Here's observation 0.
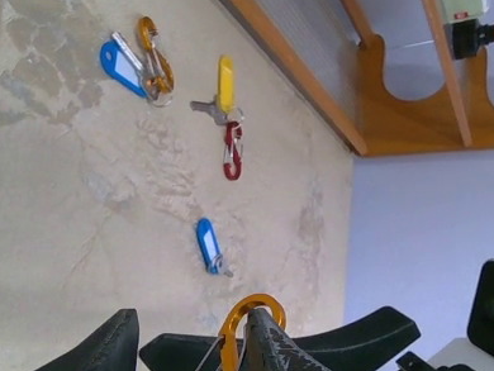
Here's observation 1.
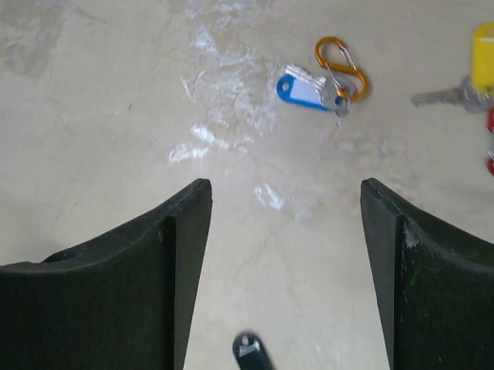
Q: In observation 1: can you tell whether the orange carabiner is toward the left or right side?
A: Right.
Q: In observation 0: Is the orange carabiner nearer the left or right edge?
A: Left.
